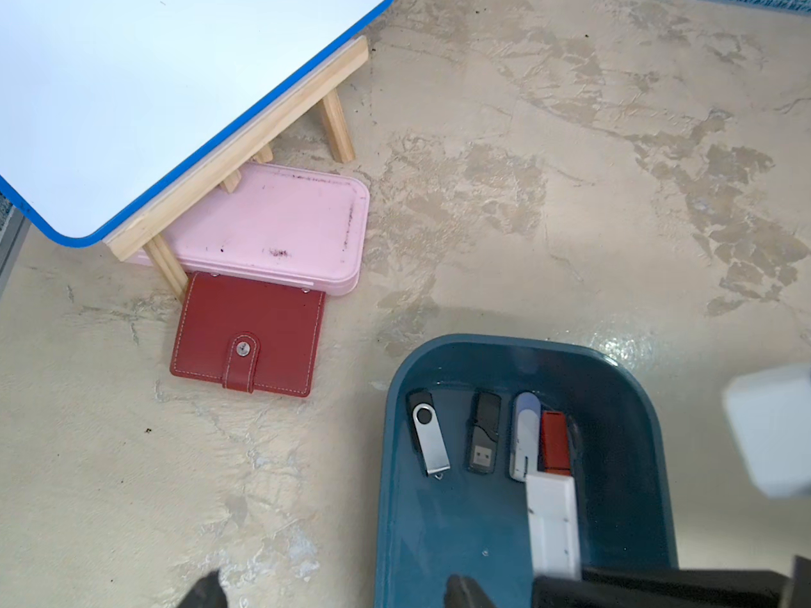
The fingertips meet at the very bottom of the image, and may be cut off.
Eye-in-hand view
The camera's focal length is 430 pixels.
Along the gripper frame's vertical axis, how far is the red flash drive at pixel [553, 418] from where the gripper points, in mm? Down: 90mm
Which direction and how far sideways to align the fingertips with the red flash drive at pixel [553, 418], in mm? Right: 153mm
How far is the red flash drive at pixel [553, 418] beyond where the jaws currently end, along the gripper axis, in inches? About 7.7in
